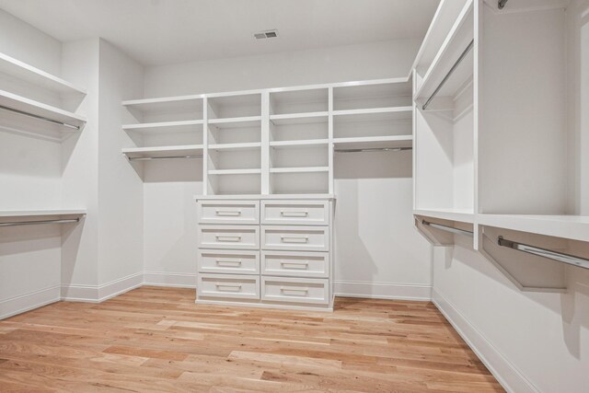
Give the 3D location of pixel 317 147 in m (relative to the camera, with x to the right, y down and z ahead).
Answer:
(0.24, -0.50, 3.07)

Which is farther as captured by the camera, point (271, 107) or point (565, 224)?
point (271, 107)

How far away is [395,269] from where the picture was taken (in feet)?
9.83

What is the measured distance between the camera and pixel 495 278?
5.62ft

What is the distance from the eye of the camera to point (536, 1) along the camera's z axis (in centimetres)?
115

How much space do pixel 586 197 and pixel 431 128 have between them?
4.45ft

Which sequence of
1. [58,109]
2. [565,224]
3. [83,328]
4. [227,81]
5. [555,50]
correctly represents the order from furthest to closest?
[227,81]
[58,109]
[83,328]
[555,50]
[565,224]

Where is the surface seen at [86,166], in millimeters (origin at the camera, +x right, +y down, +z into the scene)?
(-2029, -297, 2936)

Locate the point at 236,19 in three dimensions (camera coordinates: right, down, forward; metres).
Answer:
(-0.51, -1.56, 2.65)

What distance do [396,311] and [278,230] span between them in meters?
1.26

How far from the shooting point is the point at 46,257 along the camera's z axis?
285 cm

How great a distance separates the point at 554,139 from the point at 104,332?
289 cm

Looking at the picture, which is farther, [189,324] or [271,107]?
[271,107]

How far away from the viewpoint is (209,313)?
8.59ft

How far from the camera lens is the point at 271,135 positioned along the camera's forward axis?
9.69ft

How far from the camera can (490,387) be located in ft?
5.09

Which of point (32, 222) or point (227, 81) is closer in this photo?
point (32, 222)

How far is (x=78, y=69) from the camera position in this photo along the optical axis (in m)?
2.99

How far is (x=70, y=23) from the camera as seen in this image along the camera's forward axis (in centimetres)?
271

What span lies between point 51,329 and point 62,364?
70 cm

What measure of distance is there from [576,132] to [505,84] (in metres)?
0.30

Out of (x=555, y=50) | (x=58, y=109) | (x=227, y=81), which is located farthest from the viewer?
(x=227, y=81)

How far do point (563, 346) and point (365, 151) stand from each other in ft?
6.83
